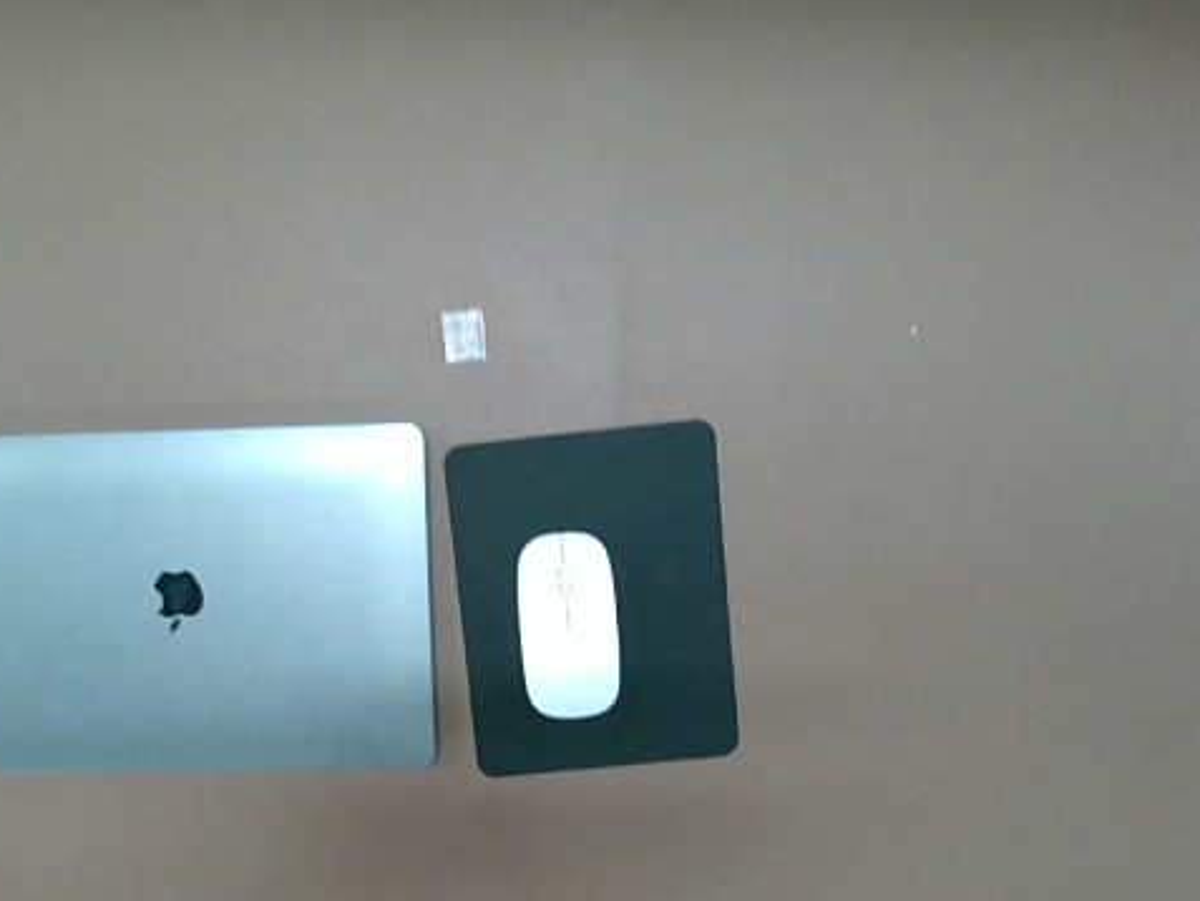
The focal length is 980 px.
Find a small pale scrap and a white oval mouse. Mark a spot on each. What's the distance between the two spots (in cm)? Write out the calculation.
Small pale scrap: at (461, 325), depth ≈ 58.0 cm
White oval mouse: at (567, 572), depth ≈ 59.3 cm
Offset across the image ≈ 16.0 cm
Depth offset = 59.3 - 58.0 = 1.3 cm
Distance = √(offset across the image² + depth offset²) = √(16.0² + 1.3²) = 16.1 cm
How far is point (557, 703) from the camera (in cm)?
60.5
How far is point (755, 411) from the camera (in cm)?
57.9
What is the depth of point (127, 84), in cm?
57.0
